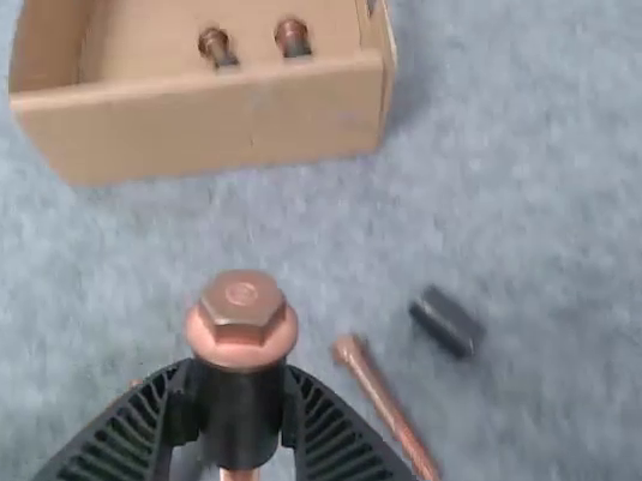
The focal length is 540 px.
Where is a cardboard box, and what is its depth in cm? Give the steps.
Position in the image: (197, 121)
Endpoints: (9, 92), (391, 92)
Span in pixels = 391 - 9 = 382 px
Physical span ~ 19.5 cm
Depth = focal length * physical span / span in pixels = 540 * 19.5 / 382 = 27.6 cm
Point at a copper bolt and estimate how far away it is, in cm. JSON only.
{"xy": [240, 319], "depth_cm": 10.8}
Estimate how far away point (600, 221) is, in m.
0.277
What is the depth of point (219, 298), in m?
0.113
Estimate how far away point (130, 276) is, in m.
0.300
